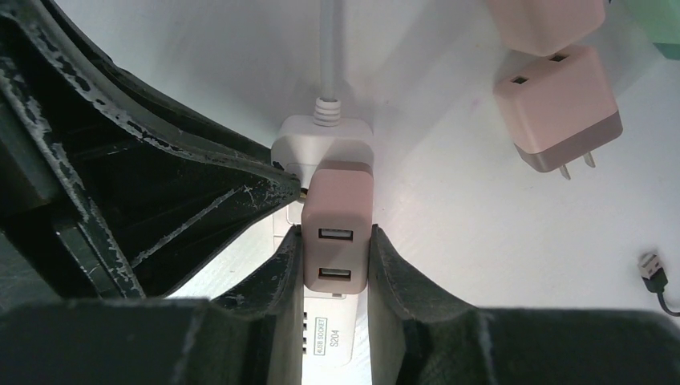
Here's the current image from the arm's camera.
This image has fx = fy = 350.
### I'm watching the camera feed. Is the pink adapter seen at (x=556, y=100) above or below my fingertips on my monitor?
Above.

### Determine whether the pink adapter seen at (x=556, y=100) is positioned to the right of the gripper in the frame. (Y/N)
Y

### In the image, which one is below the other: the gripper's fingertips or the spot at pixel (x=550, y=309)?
The spot at pixel (x=550, y=309).

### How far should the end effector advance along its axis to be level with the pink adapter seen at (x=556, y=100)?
1.7in.

